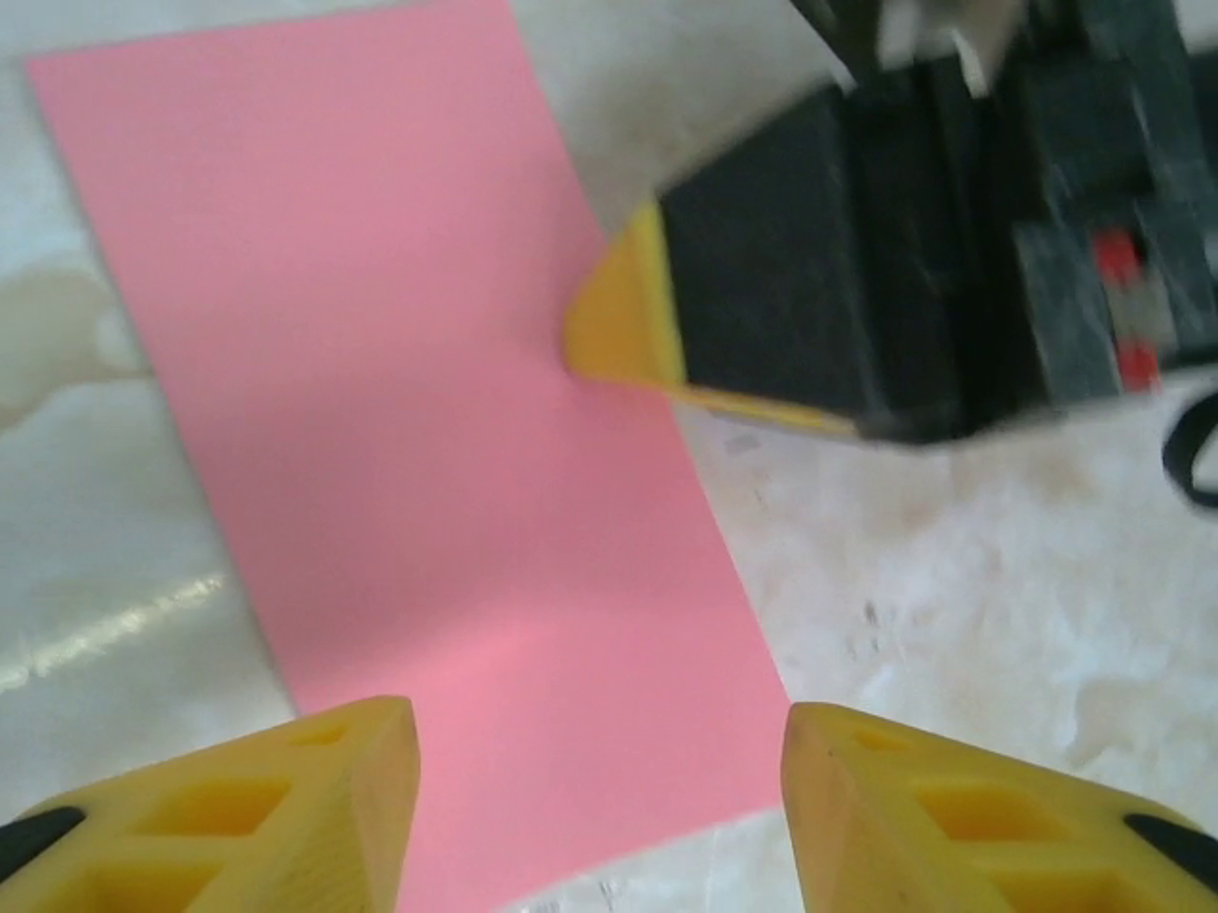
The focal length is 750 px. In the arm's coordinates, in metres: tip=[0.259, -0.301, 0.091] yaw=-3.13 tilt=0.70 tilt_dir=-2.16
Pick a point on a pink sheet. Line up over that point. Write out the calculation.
Pink sheet: pixel (381, 343)
Where the gripper would land: (449, 652)
Offset right in the picture ≈ -0.017 m
Offset up in the picture ≈ 0.067 m
Picture right, in the arm's axes = (cos(yaw), sin(yaw)) = (cos(-3.13), sin(-3.13)) = (-1.000, -0.012)
Picture up, in the arm's axes = (-sin(yaw), cos(yaw)) = (0.012, -1.000)
Move = offset right × picture right + offset up × picture up = -0.017 × (-1.000, -0.012) + 0.067 × (0.012, -1.000) = (0.018, -0.067) m
New position = tip + move = (0.259, -0.301) + (0.018, -0.067) = (0.277, -0.368) m
Length of the move = √(0.018² + (-0.067)²) = 0.069 m
Lined up before the move (within 0.02 m)? 0.069 ≥ 0.02, so no
